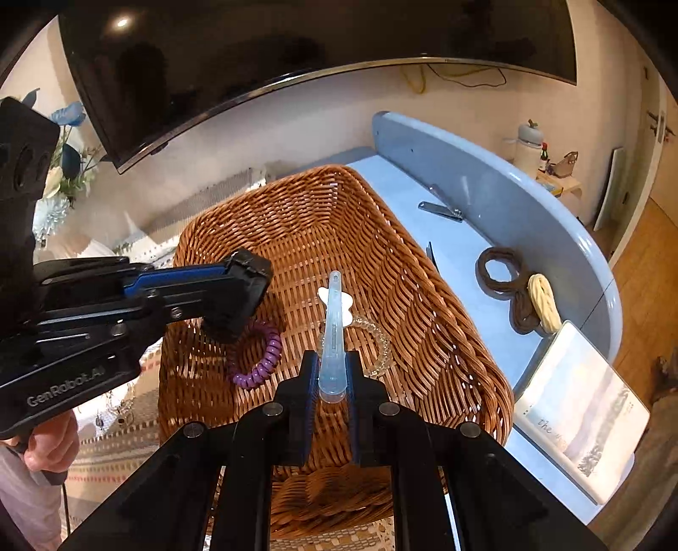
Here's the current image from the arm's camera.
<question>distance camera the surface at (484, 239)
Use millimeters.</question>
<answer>234 mm</answer>
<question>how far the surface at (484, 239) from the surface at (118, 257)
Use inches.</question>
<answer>12.2 in</answer>
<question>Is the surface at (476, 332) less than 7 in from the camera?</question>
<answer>Yes</answer>
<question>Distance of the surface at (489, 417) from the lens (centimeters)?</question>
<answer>9.4 cm</answer>
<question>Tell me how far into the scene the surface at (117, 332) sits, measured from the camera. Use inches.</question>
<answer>2.4 in</answer>
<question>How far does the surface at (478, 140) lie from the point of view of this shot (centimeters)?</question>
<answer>46.7 cm</answer>
